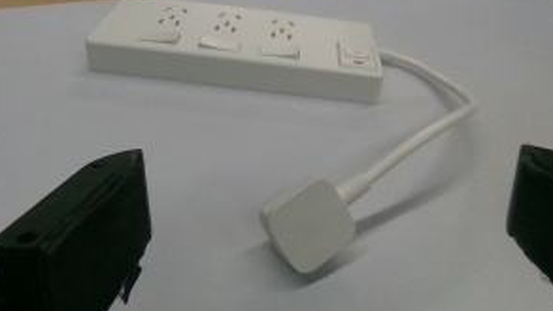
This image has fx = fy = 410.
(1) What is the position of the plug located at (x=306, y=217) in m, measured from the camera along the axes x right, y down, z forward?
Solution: (0.009, 0.034, 0.184)
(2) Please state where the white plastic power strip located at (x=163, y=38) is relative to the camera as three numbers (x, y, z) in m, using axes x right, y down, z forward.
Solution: (-0.087, -0.074, 0.293)
